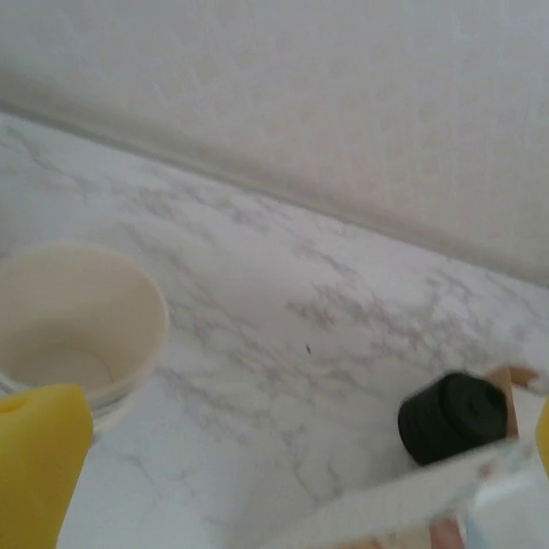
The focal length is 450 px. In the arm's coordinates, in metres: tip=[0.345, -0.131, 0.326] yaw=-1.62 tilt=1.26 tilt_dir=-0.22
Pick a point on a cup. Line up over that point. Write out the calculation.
Cup: pixel (66, 311)
Where the gripper would land: below the picture
Gap right in the picture ≈ -0.070 m
Gap up in the picture ≈ 0.109 m
Picture right, in the arm's axes = (cos(yaw), sin(yaw)) = (cos(-1.62), sin(-1.62)) = (-0.049, -0.999)
Picture up, in the arm's axes = (-sin(yaw), cos(yaw)) = (0.999, -0.049)
Move = gap right × picture right + gap up × picture up = -0.070 × (-0.049, -0.999) + 0.109 × (0.999, -0.049) = (0.112, 0.065) m
Target = tip + move = (0.345, -0.131) + (0.112, 0.065) = (0.457, -0.066) m
Length of the move = √(0.112² + 0.065²) = 0.129 m
Already lined up (within 0.02 m)? 0.129 ≥ 0.02, so no
